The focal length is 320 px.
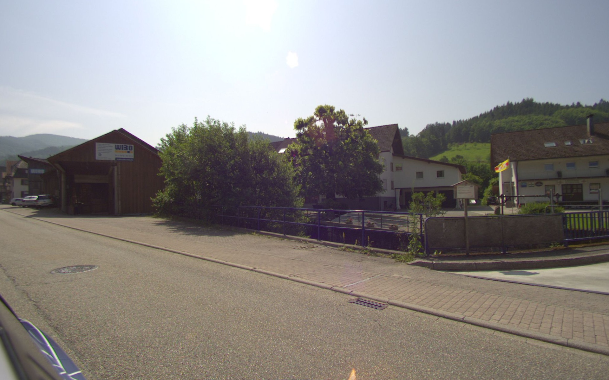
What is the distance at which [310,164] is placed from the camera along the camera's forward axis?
31.1 meters

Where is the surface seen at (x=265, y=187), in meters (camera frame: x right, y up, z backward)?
(-1.73, 0.05, -15.92)

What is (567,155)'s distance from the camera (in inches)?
1586

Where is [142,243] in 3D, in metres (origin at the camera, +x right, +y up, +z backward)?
(-5.17, -1.74, -10.39)

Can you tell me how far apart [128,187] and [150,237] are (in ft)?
66.8

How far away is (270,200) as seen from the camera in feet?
54.7

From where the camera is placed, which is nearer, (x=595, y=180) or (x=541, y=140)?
(x=595, y=180)

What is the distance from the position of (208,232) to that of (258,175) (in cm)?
366

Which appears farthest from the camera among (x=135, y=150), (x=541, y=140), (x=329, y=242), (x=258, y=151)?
(x=541, y=140)

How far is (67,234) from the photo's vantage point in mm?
13155

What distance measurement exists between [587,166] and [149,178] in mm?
51821

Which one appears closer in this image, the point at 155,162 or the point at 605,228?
the point at 605,228

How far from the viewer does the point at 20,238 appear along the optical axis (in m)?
11.5

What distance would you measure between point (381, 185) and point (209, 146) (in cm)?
2177

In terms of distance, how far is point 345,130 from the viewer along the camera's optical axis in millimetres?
34853

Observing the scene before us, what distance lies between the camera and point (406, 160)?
49383 millimetres

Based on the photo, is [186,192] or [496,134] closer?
[186,192]

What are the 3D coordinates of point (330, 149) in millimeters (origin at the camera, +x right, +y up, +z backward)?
(3153, 3918, -32375)

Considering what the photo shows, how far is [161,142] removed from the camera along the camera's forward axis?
34.3 m

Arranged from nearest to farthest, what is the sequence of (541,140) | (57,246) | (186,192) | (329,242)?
(57,246) < (186,192) < (329,242) < (541,140)

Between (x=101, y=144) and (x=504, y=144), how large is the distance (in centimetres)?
5172

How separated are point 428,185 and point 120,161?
40551 millimetres

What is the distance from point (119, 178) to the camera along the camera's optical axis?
2936 cm
